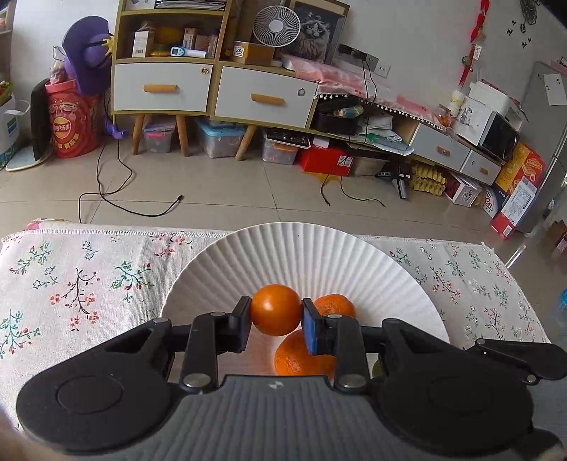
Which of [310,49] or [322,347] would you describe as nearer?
[322,347]

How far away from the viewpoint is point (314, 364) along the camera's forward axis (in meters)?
0.141

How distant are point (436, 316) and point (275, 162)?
1.024 m

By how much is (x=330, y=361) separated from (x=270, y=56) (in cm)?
102.4

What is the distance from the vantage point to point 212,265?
18.1cm

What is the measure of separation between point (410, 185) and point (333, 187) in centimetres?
56.1

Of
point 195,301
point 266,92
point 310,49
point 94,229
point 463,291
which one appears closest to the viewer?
point 195,301

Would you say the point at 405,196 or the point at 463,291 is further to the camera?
the point at 405,196

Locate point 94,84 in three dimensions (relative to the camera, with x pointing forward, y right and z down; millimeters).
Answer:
(694, -692, -606)

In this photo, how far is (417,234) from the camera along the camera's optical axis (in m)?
1.021

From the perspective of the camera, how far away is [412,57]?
1010 mm

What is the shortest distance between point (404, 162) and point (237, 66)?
917 mm

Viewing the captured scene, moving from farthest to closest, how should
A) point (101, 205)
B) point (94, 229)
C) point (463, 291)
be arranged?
point (101, 205) > point (463, 291) > point (94, 229)

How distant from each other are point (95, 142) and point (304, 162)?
3.071 ft

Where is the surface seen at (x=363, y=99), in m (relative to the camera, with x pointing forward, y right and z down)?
(0.922, 0.357, -0.582)

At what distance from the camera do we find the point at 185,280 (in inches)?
6.41

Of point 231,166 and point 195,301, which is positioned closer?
point 195,301

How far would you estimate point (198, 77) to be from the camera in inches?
29.69

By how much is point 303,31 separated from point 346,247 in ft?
3.732

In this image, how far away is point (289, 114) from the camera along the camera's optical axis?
0.928 metres

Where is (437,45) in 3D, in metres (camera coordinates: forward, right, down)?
(0.948, 0.903, -1.101)

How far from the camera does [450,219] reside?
1234mm

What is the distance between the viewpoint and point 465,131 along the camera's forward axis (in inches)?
46.37
